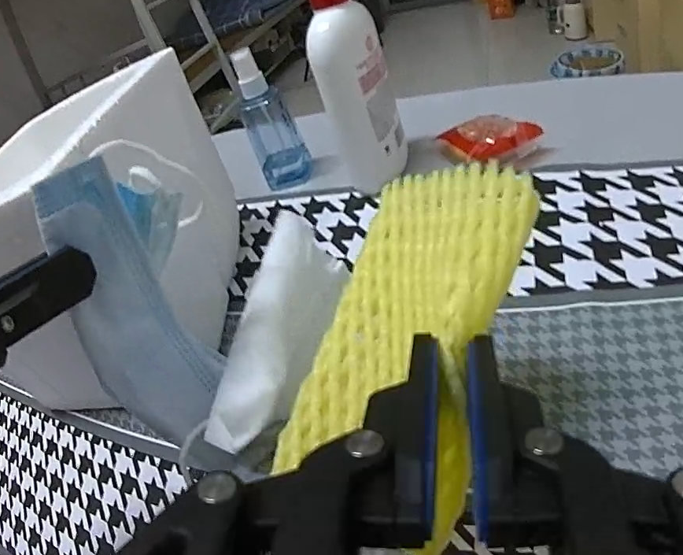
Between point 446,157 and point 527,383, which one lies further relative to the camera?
point 446,157

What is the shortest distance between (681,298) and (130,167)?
0.306 m

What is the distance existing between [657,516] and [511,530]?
0.93 inches

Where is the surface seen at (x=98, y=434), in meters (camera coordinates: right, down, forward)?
(-0.173, 0.109, 0.293)

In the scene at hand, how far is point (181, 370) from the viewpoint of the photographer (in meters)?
0.185

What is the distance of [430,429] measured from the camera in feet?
0.279

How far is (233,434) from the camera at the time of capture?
180 mm

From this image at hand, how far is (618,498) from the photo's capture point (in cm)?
6.0

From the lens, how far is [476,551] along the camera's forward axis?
172mm

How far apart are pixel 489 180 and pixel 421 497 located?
97 mm

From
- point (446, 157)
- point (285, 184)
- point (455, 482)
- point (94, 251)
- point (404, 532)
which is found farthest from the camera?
point (285, 184)

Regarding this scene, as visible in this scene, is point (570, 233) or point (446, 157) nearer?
point (570, 233)

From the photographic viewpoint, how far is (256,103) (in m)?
0.384

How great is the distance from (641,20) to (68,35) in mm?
2995

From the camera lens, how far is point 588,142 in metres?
0.331

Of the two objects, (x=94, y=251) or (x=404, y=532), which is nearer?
(x=404, y=532)

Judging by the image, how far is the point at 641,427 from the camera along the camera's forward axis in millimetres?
177

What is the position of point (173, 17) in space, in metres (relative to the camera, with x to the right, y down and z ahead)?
(-1.372, -1.864, 3.117)

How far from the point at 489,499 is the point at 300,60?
11.568 ft

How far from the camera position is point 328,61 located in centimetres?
30.2

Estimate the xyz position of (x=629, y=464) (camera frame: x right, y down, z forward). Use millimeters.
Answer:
(117, 85, 169)

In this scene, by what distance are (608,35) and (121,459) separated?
264.2 cm

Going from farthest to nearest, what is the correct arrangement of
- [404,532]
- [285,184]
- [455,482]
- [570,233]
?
[285,184] → [570,233] → [455,482] → [404,532]
